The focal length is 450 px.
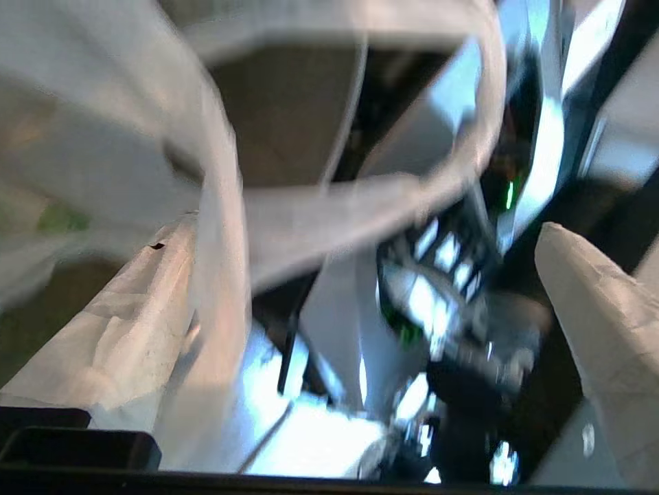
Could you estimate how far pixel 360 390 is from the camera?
0.58 meters

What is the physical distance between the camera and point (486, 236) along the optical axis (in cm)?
70.4

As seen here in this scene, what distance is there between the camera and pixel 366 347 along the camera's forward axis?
0.53m

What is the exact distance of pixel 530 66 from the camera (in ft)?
1.58

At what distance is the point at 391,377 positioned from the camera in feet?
2.10

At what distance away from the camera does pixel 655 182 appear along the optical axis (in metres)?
0.37

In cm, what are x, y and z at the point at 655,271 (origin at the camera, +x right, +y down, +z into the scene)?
(24.3, 1.8, 32.9)

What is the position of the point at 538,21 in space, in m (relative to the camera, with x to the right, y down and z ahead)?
(0.207, -0.223, 0.442)

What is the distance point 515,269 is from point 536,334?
0.212ft

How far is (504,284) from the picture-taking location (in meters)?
0.43

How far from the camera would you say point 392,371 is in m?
0.64

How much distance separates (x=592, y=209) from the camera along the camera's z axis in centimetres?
41.7

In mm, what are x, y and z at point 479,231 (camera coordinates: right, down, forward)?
(235, -25, 701)

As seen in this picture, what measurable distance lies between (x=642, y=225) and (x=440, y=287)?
0.33 m
